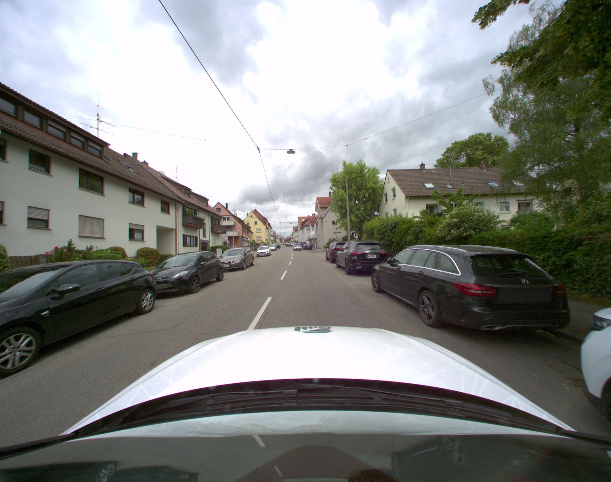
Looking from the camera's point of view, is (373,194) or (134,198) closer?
(134,198)

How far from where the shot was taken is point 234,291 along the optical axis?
729cm

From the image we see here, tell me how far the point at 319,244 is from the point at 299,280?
1923 inches

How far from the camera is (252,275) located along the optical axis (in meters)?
10.9

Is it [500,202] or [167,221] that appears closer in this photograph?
[167,221]

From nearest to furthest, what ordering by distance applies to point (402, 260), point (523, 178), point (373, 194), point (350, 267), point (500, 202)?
point (402, 260), point (350, 267), point (523, 178), point (500, 202), point (373, 194)

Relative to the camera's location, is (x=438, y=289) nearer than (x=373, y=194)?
Yes

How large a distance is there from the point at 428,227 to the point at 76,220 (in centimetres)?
1912

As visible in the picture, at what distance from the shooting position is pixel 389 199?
3143 cm

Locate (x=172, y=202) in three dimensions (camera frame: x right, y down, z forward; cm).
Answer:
(-1366, -360, 2270)

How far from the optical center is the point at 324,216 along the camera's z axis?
5095cm

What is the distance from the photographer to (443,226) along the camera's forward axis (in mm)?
9776

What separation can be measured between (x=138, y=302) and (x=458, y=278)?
267 inches

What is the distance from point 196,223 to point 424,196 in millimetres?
26531

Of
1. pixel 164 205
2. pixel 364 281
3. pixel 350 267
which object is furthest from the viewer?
pixel 164 205

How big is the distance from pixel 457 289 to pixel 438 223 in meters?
8.63

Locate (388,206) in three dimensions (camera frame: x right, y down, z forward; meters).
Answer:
(10.98, -4.57, 31.99)

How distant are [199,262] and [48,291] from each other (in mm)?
4990

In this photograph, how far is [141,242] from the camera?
18.1 m

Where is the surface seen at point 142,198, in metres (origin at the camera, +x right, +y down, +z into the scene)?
(-13.56, -3.32, 18.48)

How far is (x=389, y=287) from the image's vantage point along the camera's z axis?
236 inches

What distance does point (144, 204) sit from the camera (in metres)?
18.6

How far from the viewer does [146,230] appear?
18.7 metres
